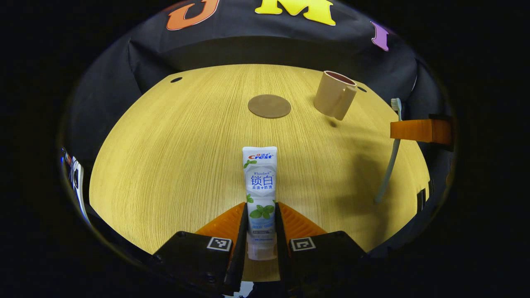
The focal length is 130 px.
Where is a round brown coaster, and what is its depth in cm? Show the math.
Position in the image: (269, 106)
Edges: (247, 106), (291, 106)
Span in pixels = 291 - 247 = 44 px
True span ~ 9.8 cm
Depth = focal length * true span / span in pixels = 130 * 9.8 / 44 = 29.0 cm
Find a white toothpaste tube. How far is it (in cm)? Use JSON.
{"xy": [261, 182], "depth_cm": 12.2}
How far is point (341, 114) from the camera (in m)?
0.227
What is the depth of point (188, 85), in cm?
33.7
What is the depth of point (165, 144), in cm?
19.9
